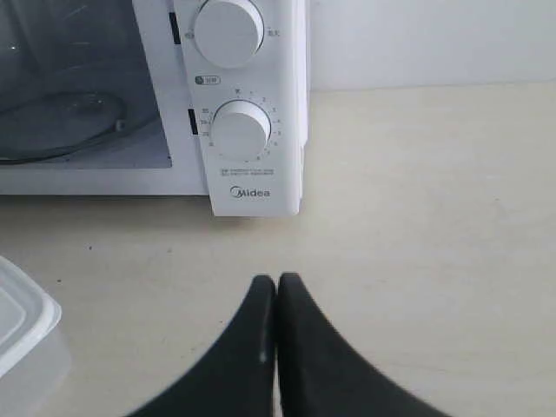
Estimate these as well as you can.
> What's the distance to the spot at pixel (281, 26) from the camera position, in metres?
0.287 metres
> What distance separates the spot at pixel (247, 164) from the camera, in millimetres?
359 millimetres
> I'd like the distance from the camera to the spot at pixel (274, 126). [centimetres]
33.3 centimetres
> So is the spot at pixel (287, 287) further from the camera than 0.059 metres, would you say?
Yes
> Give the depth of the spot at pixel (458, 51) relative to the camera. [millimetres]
605 millimetres
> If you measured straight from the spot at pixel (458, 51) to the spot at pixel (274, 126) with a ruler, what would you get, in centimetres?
40.0 centimetres
